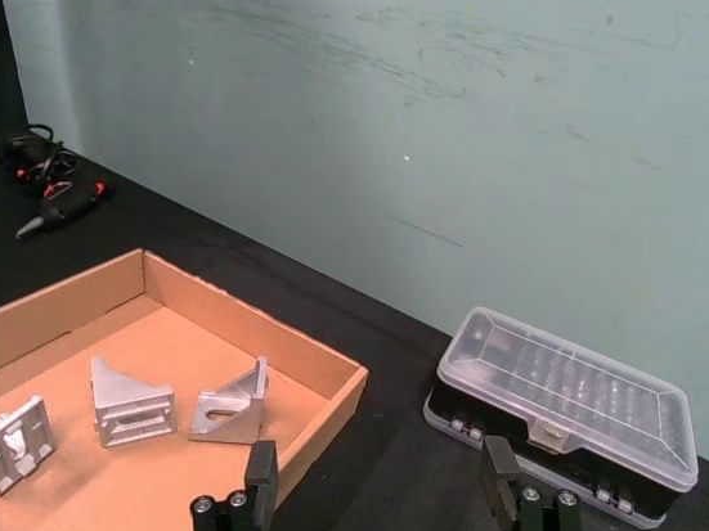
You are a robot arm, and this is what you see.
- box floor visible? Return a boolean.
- True
